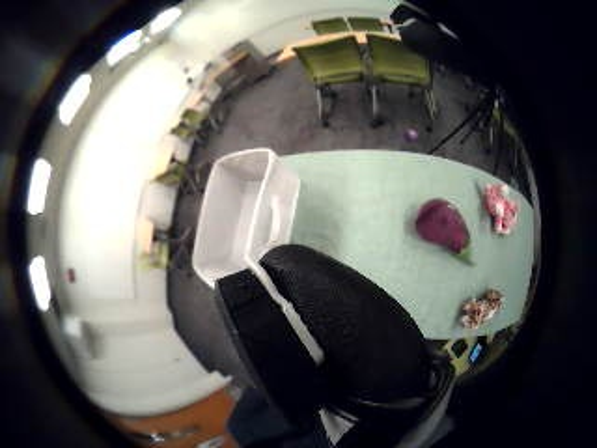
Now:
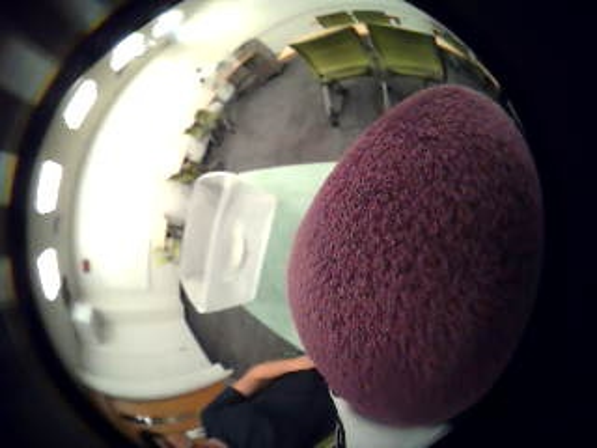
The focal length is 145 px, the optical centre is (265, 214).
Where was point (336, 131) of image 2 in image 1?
[327, 131]
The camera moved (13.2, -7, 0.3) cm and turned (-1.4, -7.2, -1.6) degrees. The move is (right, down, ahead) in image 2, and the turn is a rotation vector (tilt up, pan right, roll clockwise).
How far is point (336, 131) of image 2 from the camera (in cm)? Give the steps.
In image 1: (327, 131)
Lens distortion: too large to triangulate
Estimated depth ≈ 116.6 cm
